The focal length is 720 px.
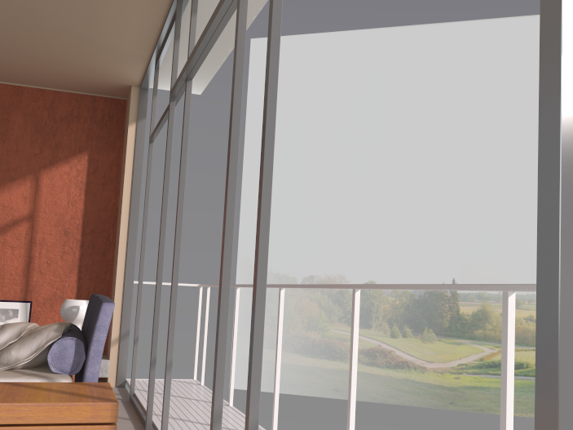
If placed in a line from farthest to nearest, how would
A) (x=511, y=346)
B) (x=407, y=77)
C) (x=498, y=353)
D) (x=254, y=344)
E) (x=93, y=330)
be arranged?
(x=407, y=77) → (x=498, y=353) → (x=93, y=330) → (x=254, y=344) → (x=511, y=346)

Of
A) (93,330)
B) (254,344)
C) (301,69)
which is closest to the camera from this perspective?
(254,344)

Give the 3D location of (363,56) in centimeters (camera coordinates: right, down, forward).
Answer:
(268, -552, 2509)

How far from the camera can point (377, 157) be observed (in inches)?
962

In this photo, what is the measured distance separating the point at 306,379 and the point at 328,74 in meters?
10.6

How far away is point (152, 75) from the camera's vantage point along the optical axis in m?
7.33

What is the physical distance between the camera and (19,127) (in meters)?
8.04

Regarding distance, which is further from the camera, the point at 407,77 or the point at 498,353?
the point at 407,77

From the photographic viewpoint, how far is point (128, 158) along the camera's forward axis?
7.76 metres

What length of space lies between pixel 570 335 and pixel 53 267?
7671mm

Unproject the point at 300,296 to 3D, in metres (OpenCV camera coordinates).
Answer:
(0.49, 2.81, 24.92)

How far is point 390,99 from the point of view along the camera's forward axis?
24.5 metres

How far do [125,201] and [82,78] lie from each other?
135 cm

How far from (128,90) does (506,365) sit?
6530 mm

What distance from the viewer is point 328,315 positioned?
2444 centimetres

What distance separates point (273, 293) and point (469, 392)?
7395mm

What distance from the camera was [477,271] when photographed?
2268 centimetres

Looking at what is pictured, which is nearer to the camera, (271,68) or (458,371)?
(271,68)

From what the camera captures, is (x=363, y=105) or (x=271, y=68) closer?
(x=271, y=68)

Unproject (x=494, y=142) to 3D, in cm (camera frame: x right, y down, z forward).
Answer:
(671, -234, 2296)

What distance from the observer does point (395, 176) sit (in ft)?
79.1

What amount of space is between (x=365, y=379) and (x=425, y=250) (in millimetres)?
4653

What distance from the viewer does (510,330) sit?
2.32m
